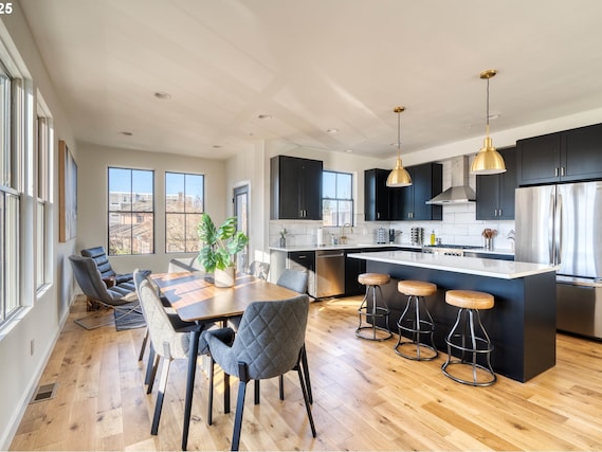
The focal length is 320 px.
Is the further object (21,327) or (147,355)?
(147,355)

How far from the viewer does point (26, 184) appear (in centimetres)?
259

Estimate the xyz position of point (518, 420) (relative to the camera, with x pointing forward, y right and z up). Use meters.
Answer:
(2.13, 1.46, -1.30)

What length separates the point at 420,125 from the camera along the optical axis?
4.65 m

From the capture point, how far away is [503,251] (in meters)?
4.84

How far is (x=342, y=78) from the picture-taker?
125 inches

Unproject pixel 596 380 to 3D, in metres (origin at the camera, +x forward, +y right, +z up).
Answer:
(2.70, 2.51, -1.31)

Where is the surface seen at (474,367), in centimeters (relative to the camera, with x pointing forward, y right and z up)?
(261, 142, -116)

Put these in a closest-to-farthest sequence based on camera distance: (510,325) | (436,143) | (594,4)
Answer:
(594,4) → (510,325) → (436,143)

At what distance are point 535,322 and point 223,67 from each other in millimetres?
3600

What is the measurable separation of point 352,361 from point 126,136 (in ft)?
16.3

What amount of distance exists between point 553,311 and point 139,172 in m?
6.87

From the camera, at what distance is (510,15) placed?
2.22m

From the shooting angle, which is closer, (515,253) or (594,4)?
(594,4)

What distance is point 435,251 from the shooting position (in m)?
5.48

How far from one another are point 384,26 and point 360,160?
4.40m

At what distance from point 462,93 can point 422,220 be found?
300 centimetres

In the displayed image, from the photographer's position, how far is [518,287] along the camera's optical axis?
8.82 ft

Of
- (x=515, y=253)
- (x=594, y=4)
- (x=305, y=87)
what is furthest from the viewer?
(x=515, y=253)

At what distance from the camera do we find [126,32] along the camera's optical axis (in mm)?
2440

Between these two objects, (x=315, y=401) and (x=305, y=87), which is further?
(x=305, y=87)

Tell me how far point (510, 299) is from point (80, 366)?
3870mm

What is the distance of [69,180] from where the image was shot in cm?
435
